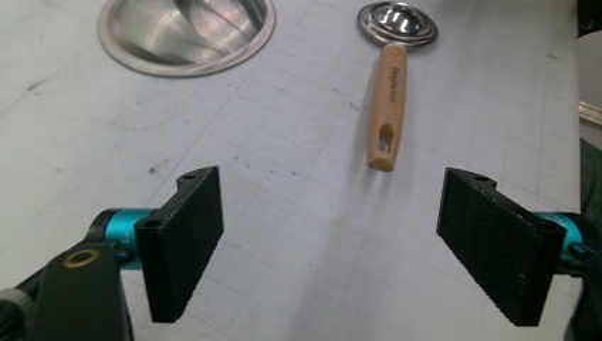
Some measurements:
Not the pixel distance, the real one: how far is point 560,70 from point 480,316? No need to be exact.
~24 cm.

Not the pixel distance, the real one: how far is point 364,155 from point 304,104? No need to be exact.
~6 cm.

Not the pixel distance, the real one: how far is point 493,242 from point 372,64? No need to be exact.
~21 cm.

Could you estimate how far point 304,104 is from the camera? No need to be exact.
~23 cm.

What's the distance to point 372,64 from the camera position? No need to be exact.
~26 cm.

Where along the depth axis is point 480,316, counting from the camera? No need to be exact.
~17 cm.

